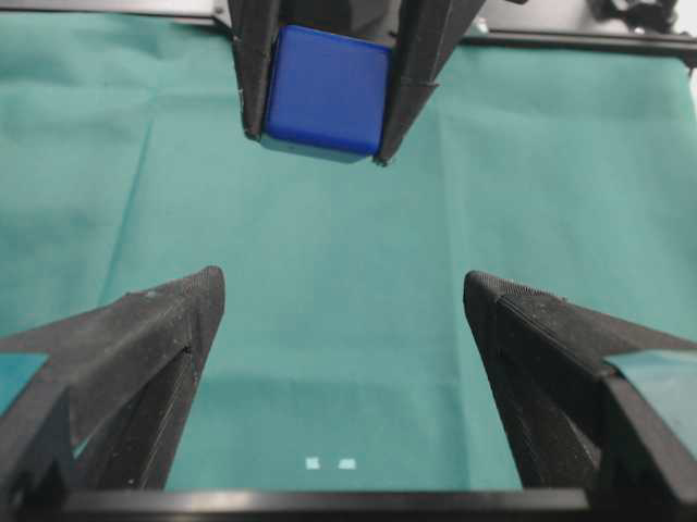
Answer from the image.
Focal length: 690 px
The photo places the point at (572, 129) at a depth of 57 cm.
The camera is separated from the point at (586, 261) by 49 cm.
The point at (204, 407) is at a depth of 41 cm.
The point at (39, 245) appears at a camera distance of 48 cm.
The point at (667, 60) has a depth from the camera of 63 cm.
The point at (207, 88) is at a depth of 58 cm.
